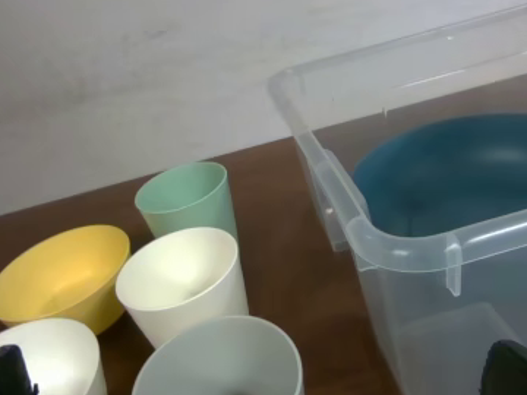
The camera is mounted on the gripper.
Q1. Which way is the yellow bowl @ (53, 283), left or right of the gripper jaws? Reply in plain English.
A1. Left, as far as I can tell.

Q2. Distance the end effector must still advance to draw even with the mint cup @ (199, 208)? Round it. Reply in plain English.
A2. I'd say 9 inches.

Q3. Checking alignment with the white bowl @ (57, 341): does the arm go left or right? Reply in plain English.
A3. Pretty sure it's left.

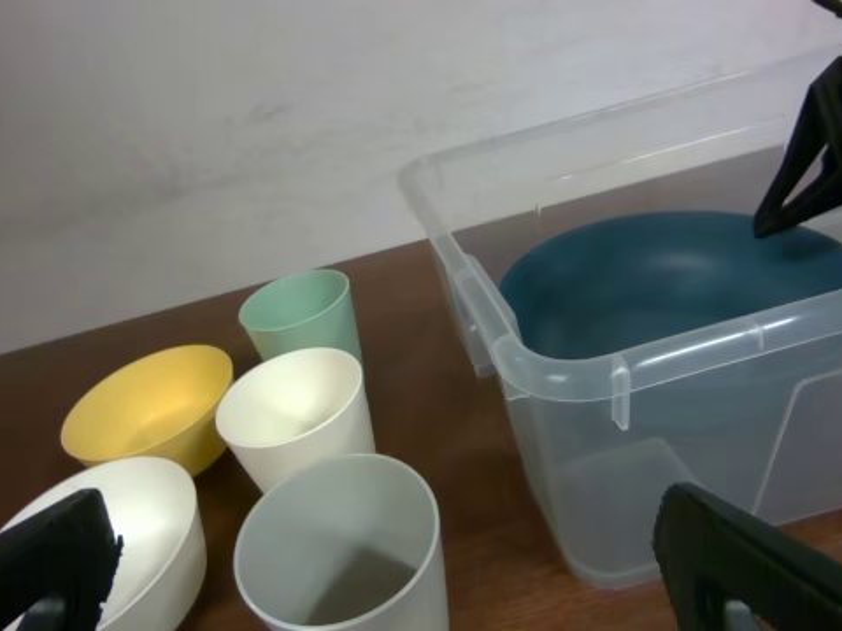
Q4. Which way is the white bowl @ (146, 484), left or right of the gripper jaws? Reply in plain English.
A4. Left, as far as I can tell.

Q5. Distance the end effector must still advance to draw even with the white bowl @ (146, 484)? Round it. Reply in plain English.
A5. I'd say 7 inches.

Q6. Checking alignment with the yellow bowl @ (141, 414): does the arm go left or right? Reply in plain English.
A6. Pretty sure it's left.

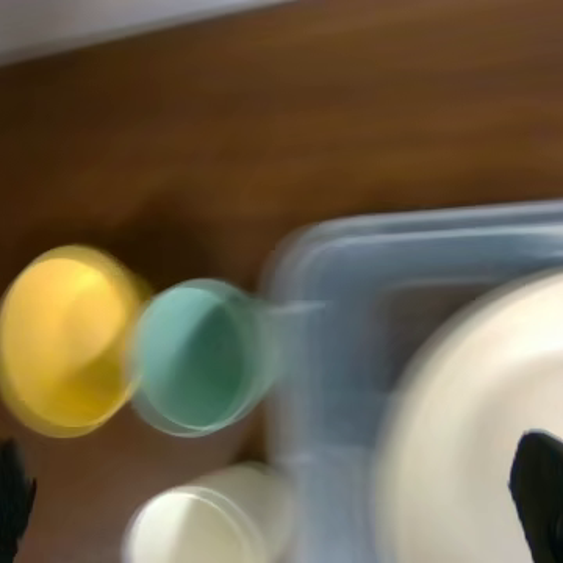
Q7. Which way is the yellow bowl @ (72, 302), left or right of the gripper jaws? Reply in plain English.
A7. Left, as far as I can tell.

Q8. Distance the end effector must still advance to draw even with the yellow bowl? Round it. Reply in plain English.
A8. I'd say 11 inches.

